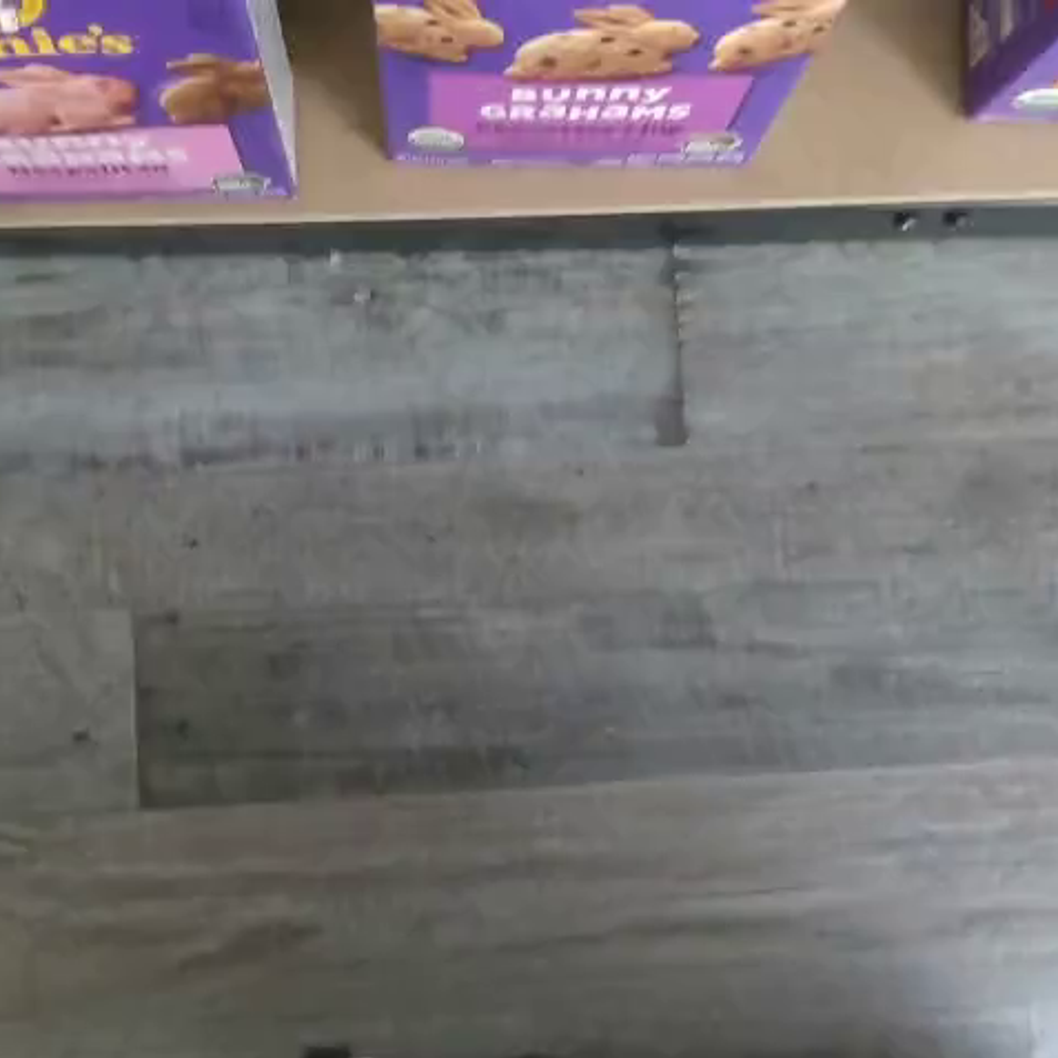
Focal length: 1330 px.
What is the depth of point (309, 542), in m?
0.574
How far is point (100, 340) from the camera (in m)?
0.582
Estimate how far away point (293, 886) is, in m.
0.562
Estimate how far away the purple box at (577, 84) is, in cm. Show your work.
True span ≈ 13.5 cm
Edges: (384, 84), (795, 84)
Span in pixels = 795 − 384 = 411 px
Distance from the camera = focal length × true span ÷ span in pixels = 1330 × 13.5 ÷ 411 = 43.7 cm
